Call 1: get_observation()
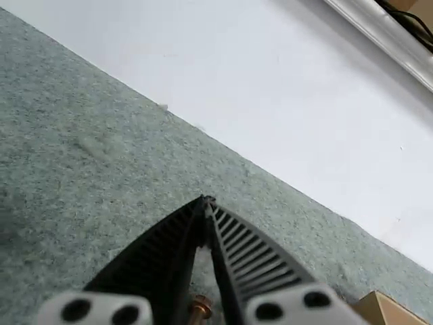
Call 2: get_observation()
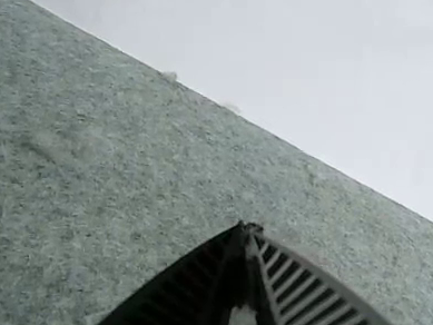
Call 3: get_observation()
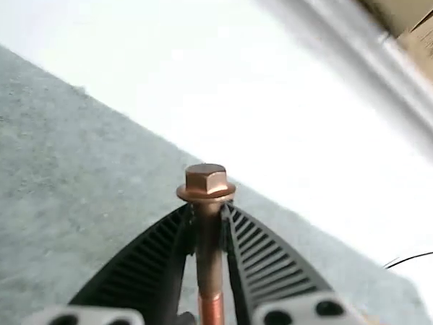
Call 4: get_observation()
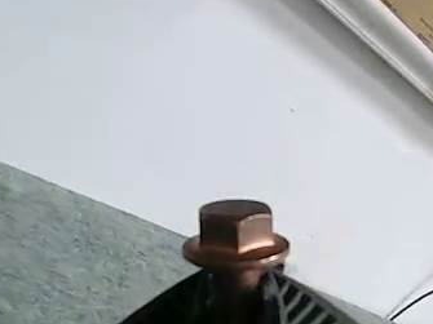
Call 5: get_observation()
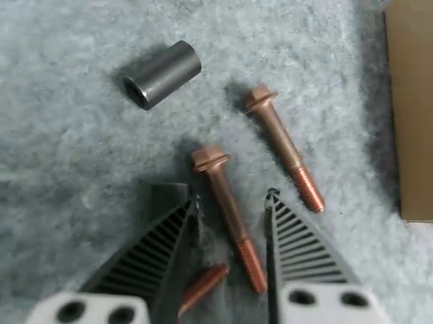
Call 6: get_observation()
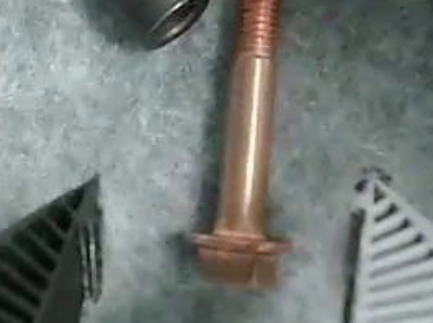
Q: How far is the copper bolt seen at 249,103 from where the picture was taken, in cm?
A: 14.9 centimetres
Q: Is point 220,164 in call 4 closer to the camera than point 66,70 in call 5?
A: no
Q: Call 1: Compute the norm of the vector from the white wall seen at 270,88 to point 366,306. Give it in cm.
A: 29.7 centimetres
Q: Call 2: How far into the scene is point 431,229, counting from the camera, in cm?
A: 50.1 centimetres
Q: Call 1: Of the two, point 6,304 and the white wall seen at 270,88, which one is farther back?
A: the white wall seen at 270,88
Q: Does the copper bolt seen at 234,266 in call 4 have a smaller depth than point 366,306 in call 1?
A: yes
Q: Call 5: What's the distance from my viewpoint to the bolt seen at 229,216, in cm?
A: 14.2 centimetres
